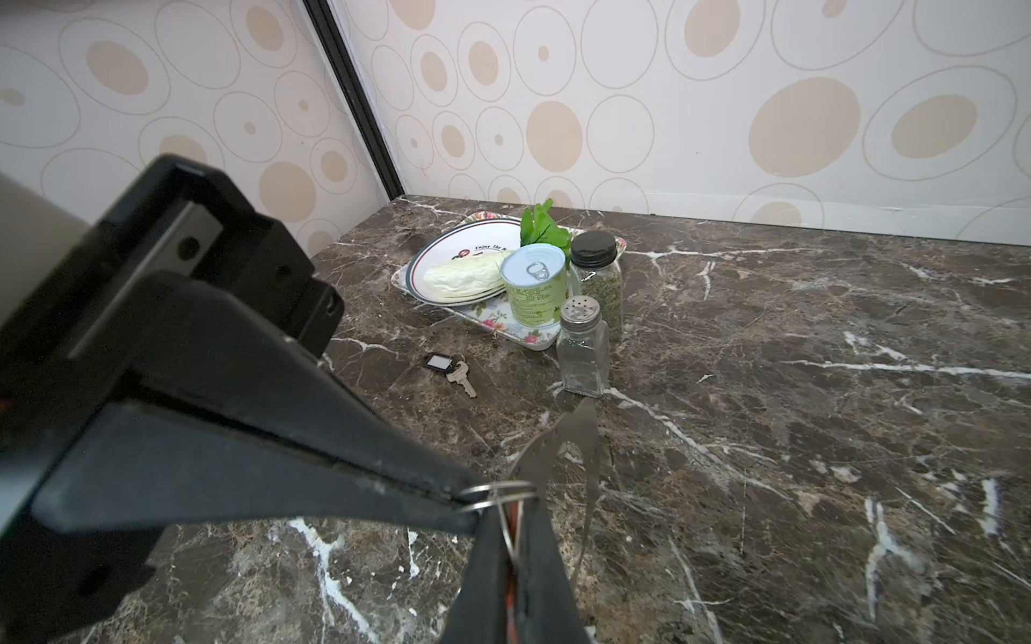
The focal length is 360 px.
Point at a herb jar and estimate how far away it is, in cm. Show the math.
Location: (596, 276)
Endpoints: (570, 286), (622, 285)
Span in the image = √((622 - 570)² + (286 - 285)²) = 52 px
Real span ≈ 4.9 cm
Depth = focal length · real span / span in the image = 360 · 4.9 / 52 = 33.9 cm
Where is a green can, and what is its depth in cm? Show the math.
Location: (535, 266)
Endpoints: (531, 244), (536, 327)
Span in the image = √((536 - 531)² + (327 - 244)²) = 83 px
Real span ≈ 9.2 cm
Depth = focal length · real span / span in the image = 360 · 9.2 / 83 = 39.9 cm
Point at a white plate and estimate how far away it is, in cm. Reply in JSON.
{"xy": [492, 235], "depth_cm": 57.4}
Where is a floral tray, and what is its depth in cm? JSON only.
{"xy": [488, 314], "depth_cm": 45.9}
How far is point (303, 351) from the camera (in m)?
0.083
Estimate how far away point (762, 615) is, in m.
0.213
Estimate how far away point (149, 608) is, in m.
0.292
